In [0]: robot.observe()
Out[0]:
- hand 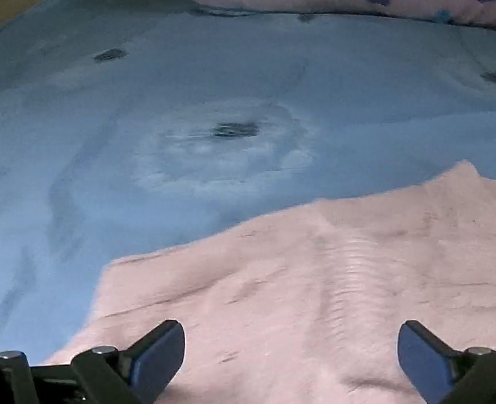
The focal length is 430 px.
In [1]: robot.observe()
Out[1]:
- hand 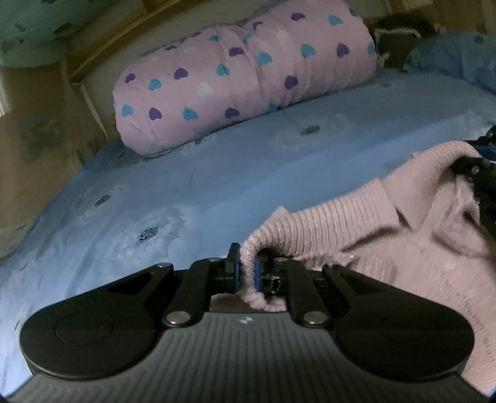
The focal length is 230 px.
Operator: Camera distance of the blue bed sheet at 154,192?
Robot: 47.7 cm
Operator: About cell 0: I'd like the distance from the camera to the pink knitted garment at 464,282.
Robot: 22.8 cm
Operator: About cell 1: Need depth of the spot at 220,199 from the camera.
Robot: 33.7 cm
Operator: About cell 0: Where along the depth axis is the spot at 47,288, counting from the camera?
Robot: 27.4 cm
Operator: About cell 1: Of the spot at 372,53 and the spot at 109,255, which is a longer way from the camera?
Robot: the spot at 372,53
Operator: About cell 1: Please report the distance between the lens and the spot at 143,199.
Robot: 46.7 cm
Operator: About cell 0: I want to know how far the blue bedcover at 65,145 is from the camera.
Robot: 43.7 cm
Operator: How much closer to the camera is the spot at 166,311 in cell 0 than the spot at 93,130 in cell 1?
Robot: 95.4 cm
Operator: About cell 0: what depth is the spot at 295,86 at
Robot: 48.4 cm
